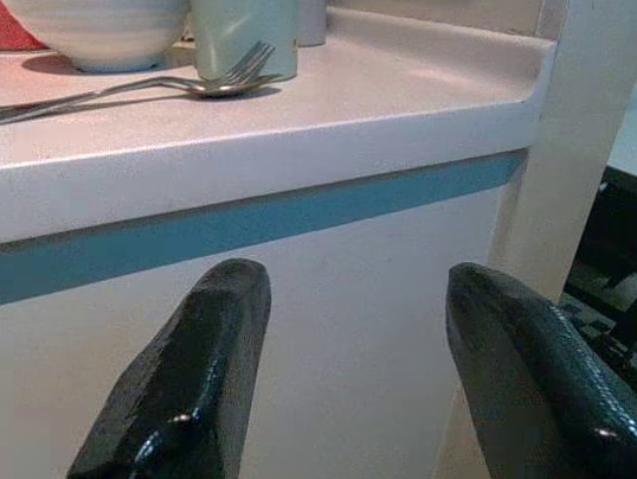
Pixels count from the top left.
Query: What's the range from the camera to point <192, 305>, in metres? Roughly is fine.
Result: The range from the camera to point <192, 305> is 0.08 m.
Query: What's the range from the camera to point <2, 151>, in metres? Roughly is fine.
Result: The range from the camera to point <2, 151> is 0.23 m.
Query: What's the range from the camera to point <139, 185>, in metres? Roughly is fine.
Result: The range from the camera to point <139, 185> is 0.24 m.
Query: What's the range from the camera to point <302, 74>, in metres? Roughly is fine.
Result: The range from the camera to point <302, 74> is 0.40 m.
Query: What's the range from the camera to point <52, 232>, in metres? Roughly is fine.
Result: The range from the camera to point <52, 232> is 0.23 m.
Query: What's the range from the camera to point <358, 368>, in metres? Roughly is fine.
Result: The range from the camera to point <358, 368> is 0.42 m.
